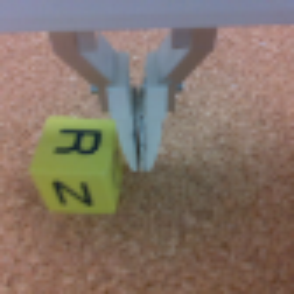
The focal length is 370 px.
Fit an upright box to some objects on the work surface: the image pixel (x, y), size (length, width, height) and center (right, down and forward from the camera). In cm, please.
yellow letter cube: [75, 162]; [3.6, 3.4, 3.6]; [-3.2, 1.1, 18.2] cm

